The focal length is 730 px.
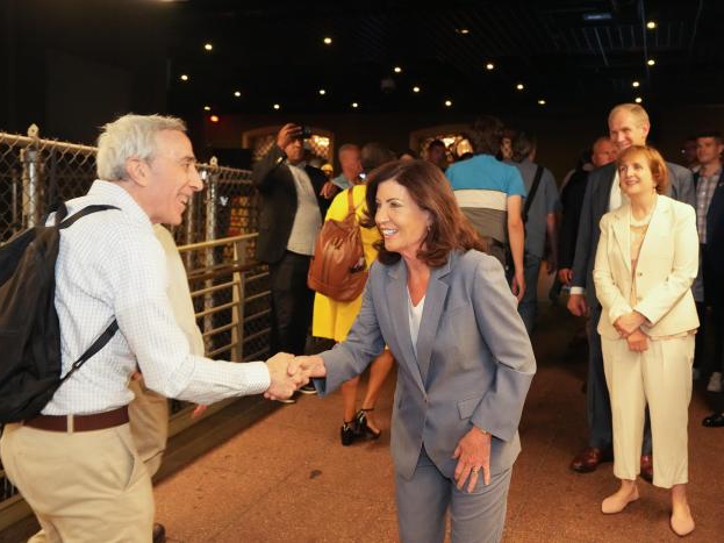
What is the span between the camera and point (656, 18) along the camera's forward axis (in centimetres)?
903

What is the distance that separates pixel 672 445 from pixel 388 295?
1.81 m

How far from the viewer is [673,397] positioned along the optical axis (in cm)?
313

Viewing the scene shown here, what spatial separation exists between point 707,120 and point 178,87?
40.8 feet

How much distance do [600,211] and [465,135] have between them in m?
1.26

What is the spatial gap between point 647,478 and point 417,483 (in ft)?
6.61

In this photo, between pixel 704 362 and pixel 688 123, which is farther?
pixel 688 123

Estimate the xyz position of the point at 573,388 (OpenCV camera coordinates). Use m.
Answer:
(1.55, 0.86, 5.33)

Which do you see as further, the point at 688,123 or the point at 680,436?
the point at 688,123

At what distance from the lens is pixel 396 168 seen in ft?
6.60

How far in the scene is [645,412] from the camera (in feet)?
11.5

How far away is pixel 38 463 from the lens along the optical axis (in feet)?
5.62

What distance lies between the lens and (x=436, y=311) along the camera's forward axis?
75.9 inches

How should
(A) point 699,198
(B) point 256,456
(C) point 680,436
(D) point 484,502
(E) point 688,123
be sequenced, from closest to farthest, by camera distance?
(D) point 484,502 → (C) point 680,436 → (B) point 256,456 → (A) point 699,198 → (E) point 688,123

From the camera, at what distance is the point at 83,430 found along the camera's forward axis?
172 centimetres

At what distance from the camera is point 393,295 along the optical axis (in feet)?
6.68

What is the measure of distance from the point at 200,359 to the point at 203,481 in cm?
206

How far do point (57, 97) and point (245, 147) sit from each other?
50.1 feet

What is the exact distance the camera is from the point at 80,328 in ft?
5.53

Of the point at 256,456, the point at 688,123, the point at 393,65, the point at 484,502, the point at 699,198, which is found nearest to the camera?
the point at 484,502

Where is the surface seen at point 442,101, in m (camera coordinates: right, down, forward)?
(1.87, -3.96, 17.04)

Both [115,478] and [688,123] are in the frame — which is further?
[688,123]

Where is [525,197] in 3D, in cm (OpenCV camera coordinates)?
(102, -46, 453)
